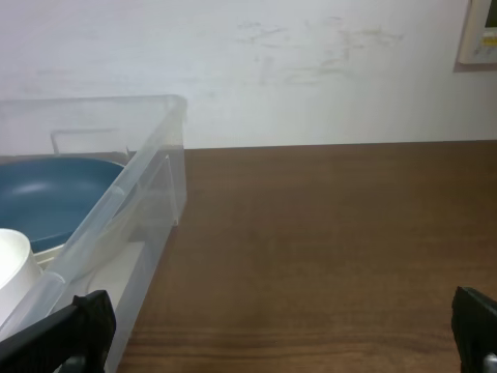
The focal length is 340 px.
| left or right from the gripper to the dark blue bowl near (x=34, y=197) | Left. |
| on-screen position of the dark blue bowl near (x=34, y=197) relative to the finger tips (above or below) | Above. |
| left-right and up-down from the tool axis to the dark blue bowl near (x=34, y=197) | 294 millimetres to the left, 111 millimetres down. |
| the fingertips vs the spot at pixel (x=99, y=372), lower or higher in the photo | Higher. |
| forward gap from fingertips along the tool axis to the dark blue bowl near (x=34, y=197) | 289 millimetres. |
